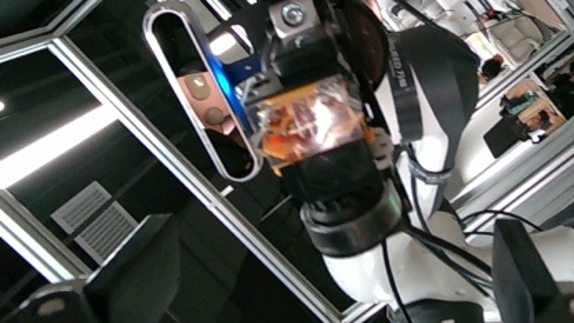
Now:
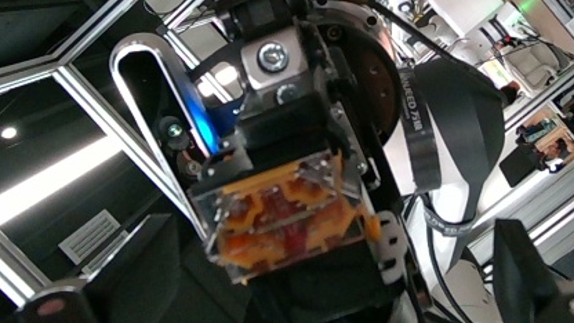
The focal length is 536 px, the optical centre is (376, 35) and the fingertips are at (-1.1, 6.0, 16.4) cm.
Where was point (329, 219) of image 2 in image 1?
[339, 124]
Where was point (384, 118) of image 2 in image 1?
[374, 69]
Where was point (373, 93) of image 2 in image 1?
[365, 50]
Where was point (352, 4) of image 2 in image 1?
out of view
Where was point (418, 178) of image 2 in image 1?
[403, 130]
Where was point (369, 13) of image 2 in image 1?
out of view
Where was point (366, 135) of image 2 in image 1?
[361, 80]
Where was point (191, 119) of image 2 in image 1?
[212, 72]
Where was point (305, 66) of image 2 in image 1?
[318, 21]
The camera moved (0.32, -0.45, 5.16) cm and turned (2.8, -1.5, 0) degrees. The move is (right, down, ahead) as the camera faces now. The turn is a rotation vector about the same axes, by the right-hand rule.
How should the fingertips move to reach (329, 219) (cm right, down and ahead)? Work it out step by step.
Same point in image 1: (339, 124)
Lens distortion: small
Corrected for the turn = (339, 124) rotated by (-2.8, 1.5, 0) degrees = (353, 151)
Shift in y = 151 − 219 = -68 px
Pixels from centre = 151 − 35 = 116 px
Depth = (focal length × move down − pixels from centre × move ahead) ÷ shift = (536 × (-0.45) − 116 × 5.16) ÷ (-68) = (-241.2 − 598.56) ÷ (-68) = -839.76 ÷ (-68) = 12.3 cm
Right of the camera = (x − centre x) × depth ÷ focal length = (329 − 376) × 12.3 ÷ 536 = -1.1 cm
Down from the camera = (y − centre y) × depth ÷ focal length = (219 − 35) × 12.3 ÷ 536 = 4.2 cm
From the fingertips = (right, down, depth) − fingertips = (-1.1, 4.2, 12.3) − (-1.1, 6.0, 16.4) = (0.0, -1.8, -4.1) cm
Between the fingers? no
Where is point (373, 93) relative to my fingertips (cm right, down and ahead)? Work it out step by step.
Same point in image 1: (365, 50)
Lens distortion: small
Corrected for the turn = (365, 50) rotated by (-2.8, 1.5, 0) degrees = (379, 76)
Shift in y = 76 − 93 = -17 px
Pixels from centre = 76 − 35 = 41 px
Depth = (focal length × move down − pixels from centre × move ahead) ÷ shift = (536 × (-0.45) − 41 × 5.16) ÷ (-17) = (-241.2 − 211.56) ÷ (-17) = -452.76 ÷ (-17) = 26.6 cm
Right of the camera = (x − centre x) × depth ÷ focal length = (373 − 376) × 26.6 ÷ 536 = -0.1 cm
Down from the camera = (y − centre y) × depth ÷ focal length = (93 − 35) × 26.6 ÷ 536 = 2.9 cm
From the fingertips = (right, down, depth) − fingertips = (-0.1, 2.9, 26.6) − (-1.1, 6.0, 16.4) = (1.0, -3.1, 10.2) cm
Between the fingers? no
